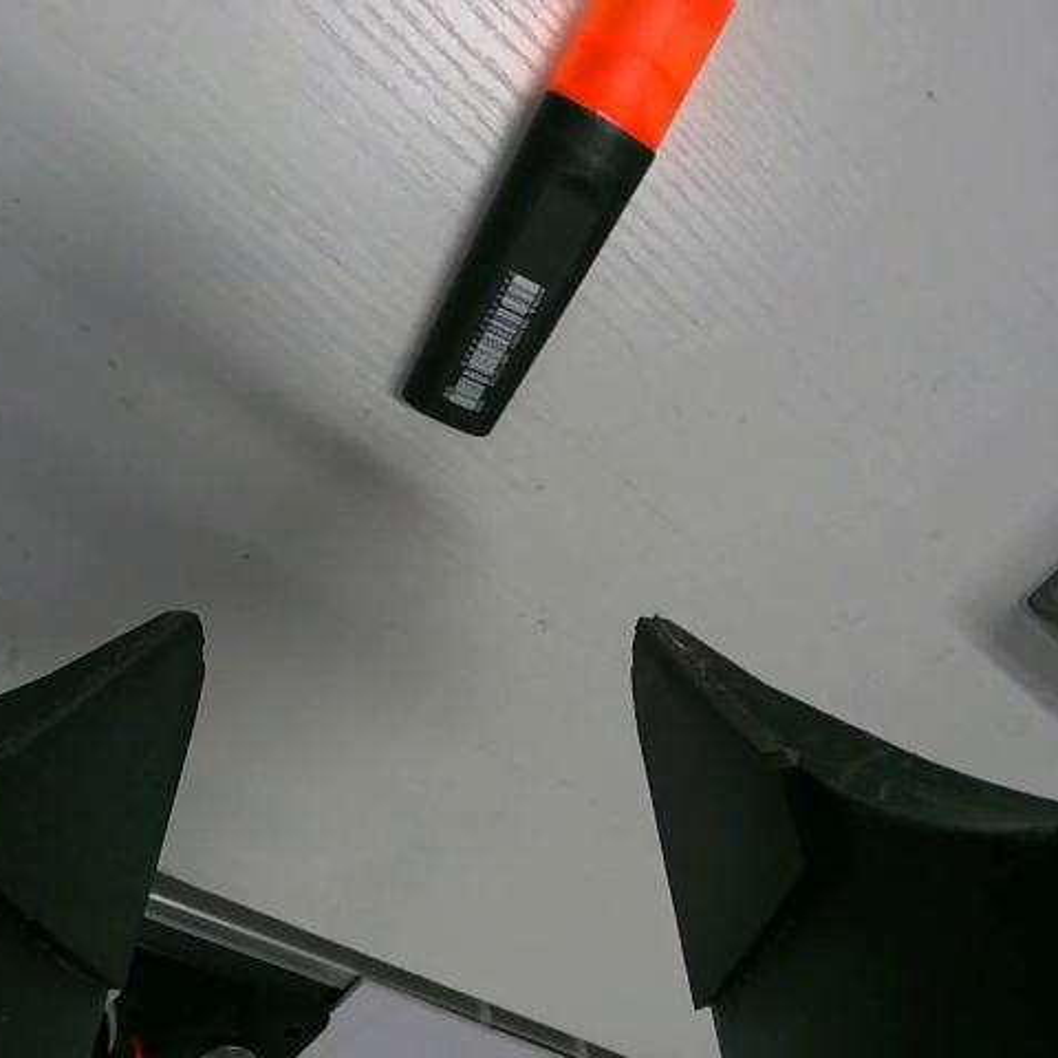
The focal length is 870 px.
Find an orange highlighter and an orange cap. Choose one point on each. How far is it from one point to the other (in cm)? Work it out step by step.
Orange highlighter: pixel (605, 115), depth ~ 17.5 cm
Orange cap: pixel (640, 54), depth ~ 17.1 cm
Offset across the image ~ 1.2 cm
Depth offset = 17.5 - 17.1 = 0.4 cm
Total distance = sqrt(offset across the image**2 + depth offset**2) = sqrt(1.2**2 + 0.4**2) = 1.3 cm
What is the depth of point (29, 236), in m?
0.179
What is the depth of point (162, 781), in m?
0.131
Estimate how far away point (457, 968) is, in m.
0.309
